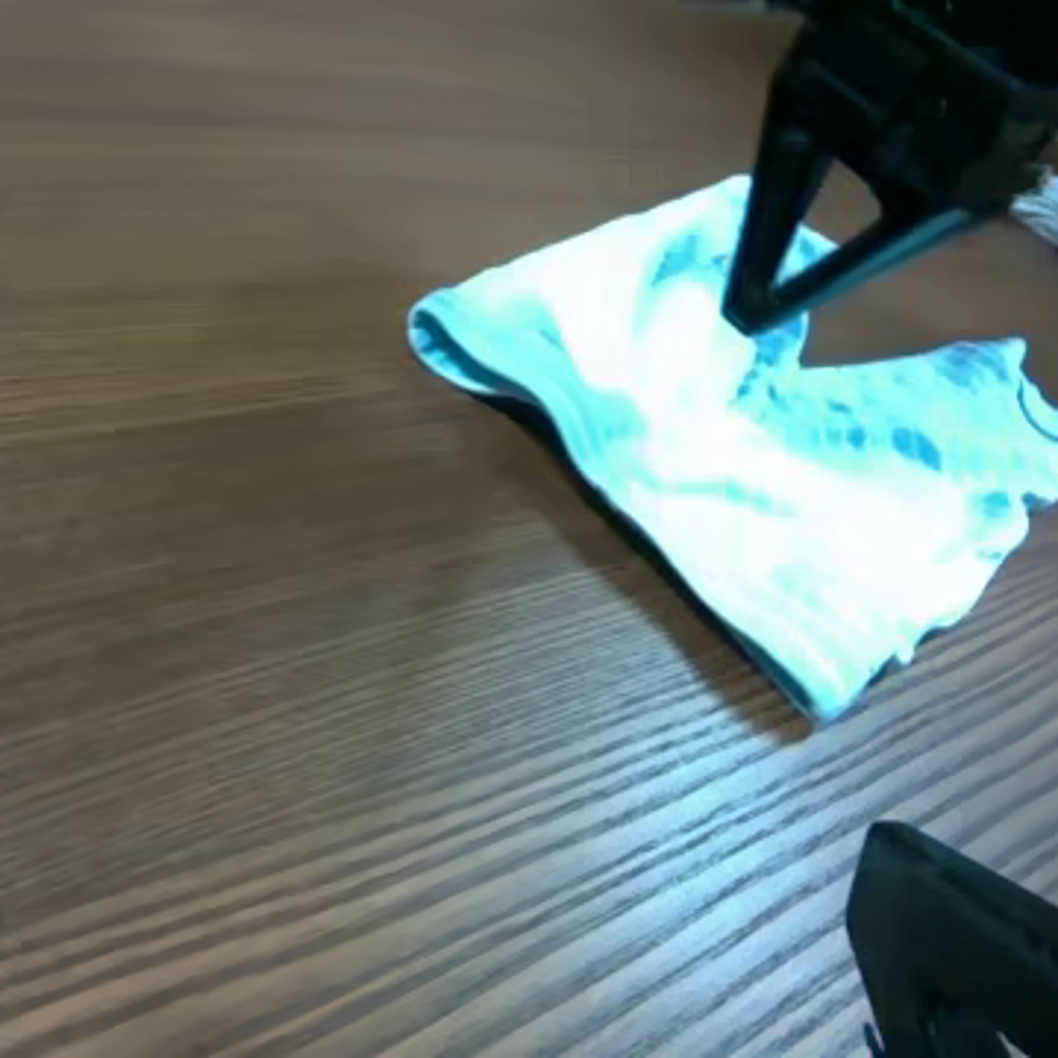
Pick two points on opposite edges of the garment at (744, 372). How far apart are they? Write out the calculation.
True size ≈ 19.9 cm
Edge pixels: (591, 232), (979, 587)
Apparent size = √((979 - 591)² + (587 - 232)²) = 526 px
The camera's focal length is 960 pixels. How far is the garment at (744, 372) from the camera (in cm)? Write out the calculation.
Depth = focal length · true size / apparent size = 960 · 19.9 / 526 = 36.3 cm
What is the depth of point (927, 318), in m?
0.482
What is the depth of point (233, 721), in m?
0.217
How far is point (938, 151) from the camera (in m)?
0.234
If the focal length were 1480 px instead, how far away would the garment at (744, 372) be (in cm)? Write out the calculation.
Depth = focal length · true size / apparent size = 1480 · 19.9 / 526 = 56.0 cm
